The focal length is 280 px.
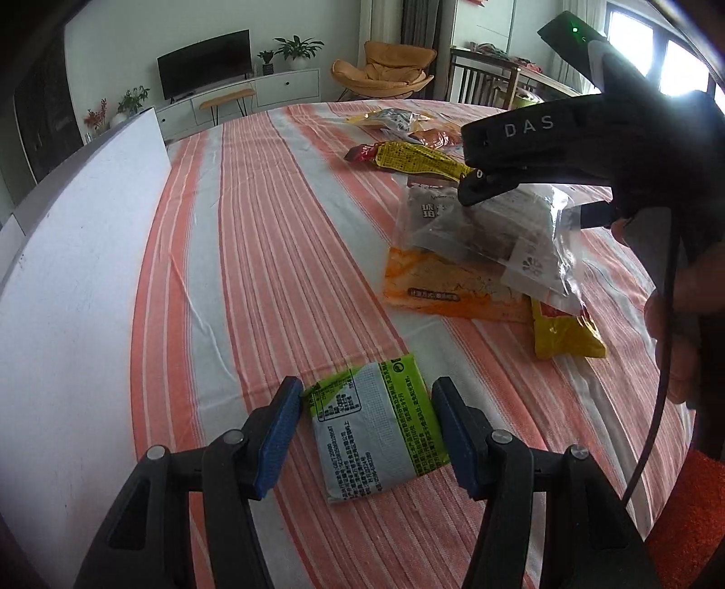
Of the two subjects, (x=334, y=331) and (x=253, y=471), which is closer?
(x=253, y=471)

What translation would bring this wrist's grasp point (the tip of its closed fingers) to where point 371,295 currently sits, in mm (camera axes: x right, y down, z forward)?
(3, -44, 29)

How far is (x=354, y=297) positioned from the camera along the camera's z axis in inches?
6.23

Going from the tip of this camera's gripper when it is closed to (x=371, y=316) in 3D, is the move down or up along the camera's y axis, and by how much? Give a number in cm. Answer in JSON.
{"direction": "up", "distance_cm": 3.2}

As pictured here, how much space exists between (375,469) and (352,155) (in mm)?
269

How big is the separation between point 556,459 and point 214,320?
0.17m

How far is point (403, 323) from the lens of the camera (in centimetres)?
14.9

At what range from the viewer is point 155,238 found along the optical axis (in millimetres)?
191

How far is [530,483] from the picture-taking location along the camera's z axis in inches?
2.08

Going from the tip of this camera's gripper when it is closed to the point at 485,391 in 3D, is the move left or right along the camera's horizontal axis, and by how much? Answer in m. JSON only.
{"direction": "right", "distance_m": 0.060}

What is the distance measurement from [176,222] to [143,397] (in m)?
0.16

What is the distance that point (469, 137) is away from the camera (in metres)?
0.10

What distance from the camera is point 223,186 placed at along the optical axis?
23.5cm

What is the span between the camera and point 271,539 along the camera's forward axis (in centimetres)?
8.3

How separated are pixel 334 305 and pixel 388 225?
81 millimetres

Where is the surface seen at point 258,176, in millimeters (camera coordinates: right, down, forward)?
(-110, -137, 244)

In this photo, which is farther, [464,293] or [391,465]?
[464,293]

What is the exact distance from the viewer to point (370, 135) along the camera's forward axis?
1.029 feet

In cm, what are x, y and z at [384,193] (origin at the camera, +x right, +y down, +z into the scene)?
(1.5, -10.1, 22.4)

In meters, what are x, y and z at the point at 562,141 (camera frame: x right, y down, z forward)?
(0.072, -0.063, 0.069)

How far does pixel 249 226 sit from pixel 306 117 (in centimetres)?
30.7

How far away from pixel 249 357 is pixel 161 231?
6.69 inches

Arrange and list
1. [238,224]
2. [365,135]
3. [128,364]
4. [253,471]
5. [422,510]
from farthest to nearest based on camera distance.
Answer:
1. [365,135]
2. [238,224]
3. [128,364]
4. [422,510]
5. [253,471]

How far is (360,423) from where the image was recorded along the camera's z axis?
4.14 inches

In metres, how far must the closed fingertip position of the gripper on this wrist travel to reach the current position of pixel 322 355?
0.03

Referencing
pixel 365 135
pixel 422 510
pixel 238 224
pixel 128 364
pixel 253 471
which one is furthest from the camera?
pixel 365 135
